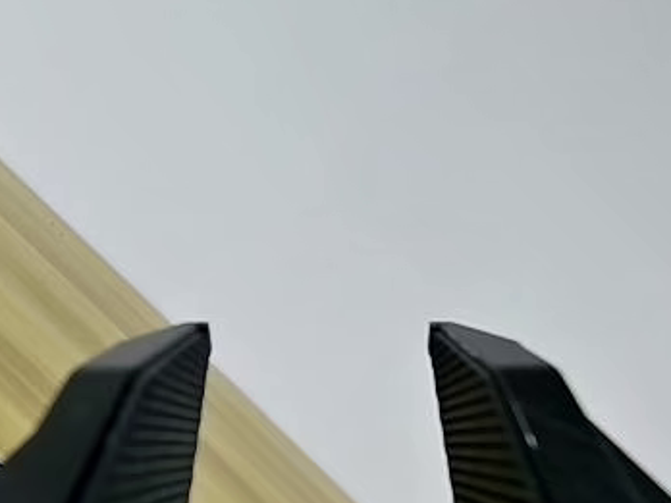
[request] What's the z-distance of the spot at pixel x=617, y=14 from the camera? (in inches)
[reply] Approximately 26.3 in.
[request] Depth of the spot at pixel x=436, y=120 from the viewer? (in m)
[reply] I'd say 0.653 m.
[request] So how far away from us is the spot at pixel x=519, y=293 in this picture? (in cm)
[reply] It's about 66.6 cm away.
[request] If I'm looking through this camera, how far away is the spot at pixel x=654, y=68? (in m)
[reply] Close to 0.671 m.
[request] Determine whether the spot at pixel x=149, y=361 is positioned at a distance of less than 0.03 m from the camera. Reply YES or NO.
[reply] NO.
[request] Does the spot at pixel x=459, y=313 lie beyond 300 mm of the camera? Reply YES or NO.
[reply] YES.
